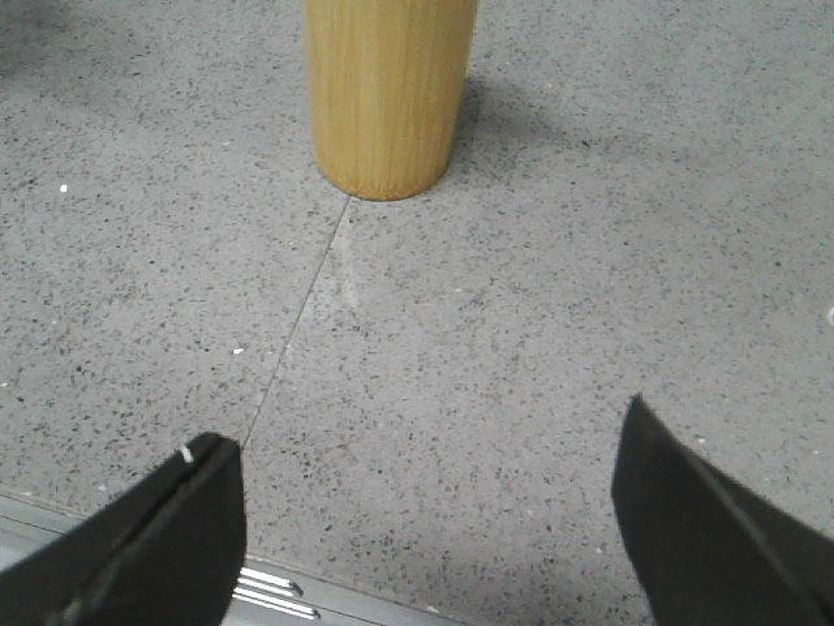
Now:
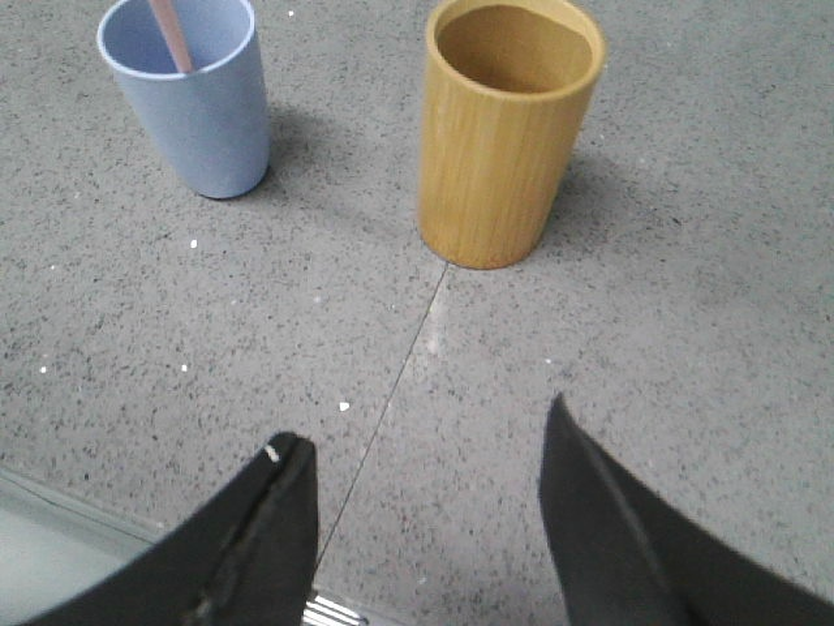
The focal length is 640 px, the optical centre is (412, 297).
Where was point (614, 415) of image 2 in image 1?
[527, 340]
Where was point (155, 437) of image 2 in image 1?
[21, 398]
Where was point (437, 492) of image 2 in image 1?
[342, 433]
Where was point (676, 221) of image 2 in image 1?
[585, 143]
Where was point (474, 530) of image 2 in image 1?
[384, 468]
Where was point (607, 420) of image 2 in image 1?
[520, 345]
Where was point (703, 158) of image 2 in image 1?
[610, 81]
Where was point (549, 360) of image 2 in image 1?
[459, 289]
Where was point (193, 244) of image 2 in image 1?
[63, 189]
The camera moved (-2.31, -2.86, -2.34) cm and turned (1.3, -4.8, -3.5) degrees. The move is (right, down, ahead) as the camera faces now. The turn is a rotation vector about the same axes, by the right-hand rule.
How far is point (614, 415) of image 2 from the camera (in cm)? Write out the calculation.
Same point in image 1: (527, 340)
Lens distortion: small
Corrected for the turn = (527, 340) rotated by (-1.3, 4.8, 3.5) degrees = (580, 364)
Disparity in y = 364 - 415 = -51 px
Pixels from centre = 364 - 297 = 67 px
Depth = (focal length * move down - pixels from centre * move ahead) / disparity = (640 * (-2.86) - 67 * (-2.34)) / (-51) = (-1830.4 - (-156.78)) / (-51) = -1673.62 / (-51) = 32.8 cm
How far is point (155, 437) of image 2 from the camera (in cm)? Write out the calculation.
Same point in image 1: (21, 398)
Lens distortion: small
Corrected for the turn = (21, 398) rotated by (-1.3, 4.8, 3.5) degrees = (85, 386)
Disparity in x = 85 - 155 = -70 px
Pixels from centre = 85 - 412 = -327 px
Depth = (focal length * move right - pixels from centre * move ahead) / disparity = (640 * (-2.31) - (-327) * (-2.34)) / (-70) = (-1478.4 - 765.18) / (-70) = -2243.58 / (-70) = 32.1 cm
